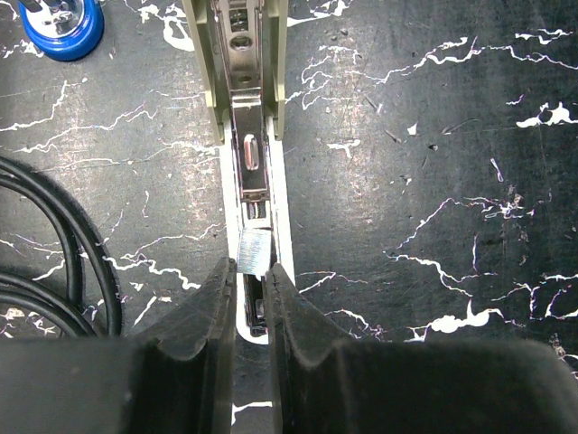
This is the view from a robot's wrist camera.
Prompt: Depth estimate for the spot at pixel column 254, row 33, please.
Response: 4.7 in

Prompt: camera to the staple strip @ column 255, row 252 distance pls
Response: 5.7 in

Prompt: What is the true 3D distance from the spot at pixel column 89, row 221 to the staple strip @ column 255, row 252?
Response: 3.8 in

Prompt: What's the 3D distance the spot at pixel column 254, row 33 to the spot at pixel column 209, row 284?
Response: 3.0 in

